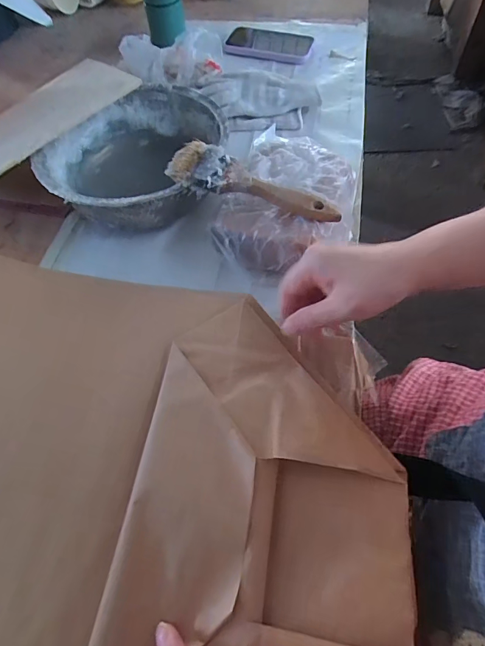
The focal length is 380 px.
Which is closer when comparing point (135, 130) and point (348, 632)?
point (348, 632)

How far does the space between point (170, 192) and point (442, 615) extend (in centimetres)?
40.2

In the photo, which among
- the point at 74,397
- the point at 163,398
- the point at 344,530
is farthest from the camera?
the point at 74,397

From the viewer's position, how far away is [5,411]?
335 mm

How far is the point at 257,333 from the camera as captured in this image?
331 millimetres

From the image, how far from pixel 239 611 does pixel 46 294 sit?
311 mm

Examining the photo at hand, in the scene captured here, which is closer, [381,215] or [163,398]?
[163,398]

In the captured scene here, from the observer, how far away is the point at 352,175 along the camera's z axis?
41.5 centimetres

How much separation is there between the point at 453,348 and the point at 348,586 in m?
0.984

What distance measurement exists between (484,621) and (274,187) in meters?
0.356

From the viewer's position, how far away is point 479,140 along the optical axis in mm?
1507

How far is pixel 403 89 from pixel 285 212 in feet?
5.650

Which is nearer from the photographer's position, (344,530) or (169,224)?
(344,530)

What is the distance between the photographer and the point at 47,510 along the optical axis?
11.12 inches

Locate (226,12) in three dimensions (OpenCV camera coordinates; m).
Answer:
(-0.034, -0.638, 0.765)

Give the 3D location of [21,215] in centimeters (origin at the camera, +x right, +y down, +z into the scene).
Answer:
(-28.2, -13.7, 48.3)

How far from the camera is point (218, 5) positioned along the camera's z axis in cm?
77.8

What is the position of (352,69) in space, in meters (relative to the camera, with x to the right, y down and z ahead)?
(0.180, -0.417, 0.617)

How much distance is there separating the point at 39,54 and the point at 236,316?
725 mm

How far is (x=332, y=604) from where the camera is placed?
0.780 ft

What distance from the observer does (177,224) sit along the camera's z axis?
0.435 metres

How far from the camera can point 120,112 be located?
19.79 inches

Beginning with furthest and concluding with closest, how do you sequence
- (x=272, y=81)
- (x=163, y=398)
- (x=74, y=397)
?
(x=272, y=81) → (x=74, y=397) → (x=163, y=398)
